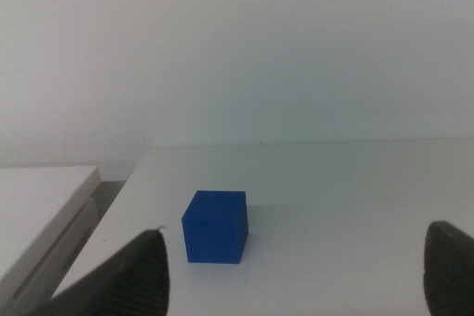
* **the blue cube horizontal side vs hand:** left
* **the blue cube along-axis offset from the jaw tips:** 9.1 inches
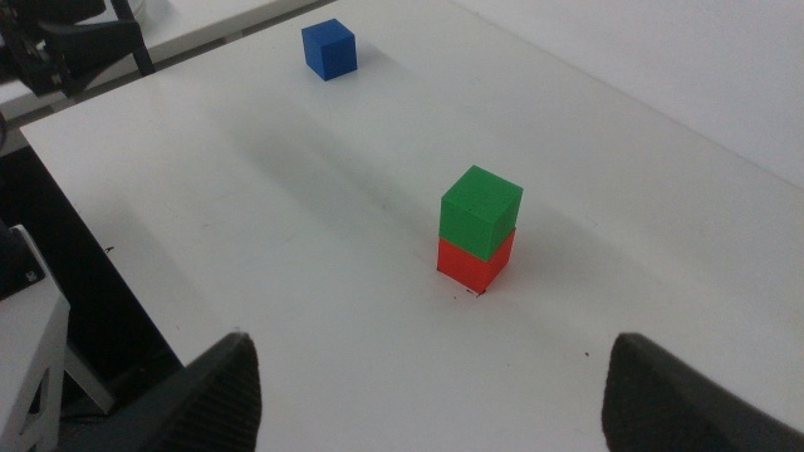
* **the dark stand at (76, 45) horizontal side vs hand:** left
* **the dark stand at (76, 45) along-axis offset from the jaw tips:** 12.3 inches
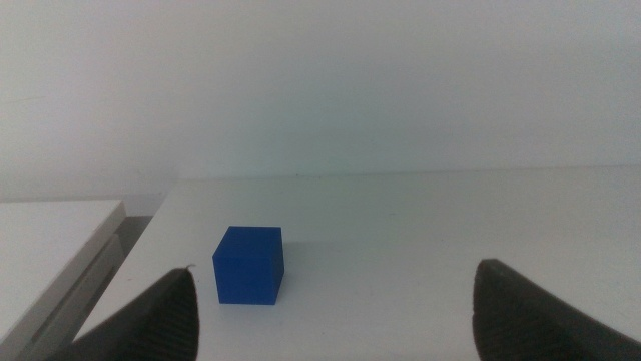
* **the blue cube horizontal side vs hand:** left
* **the blue cube along-axis offset from the jaw tips:** 9.1 inches
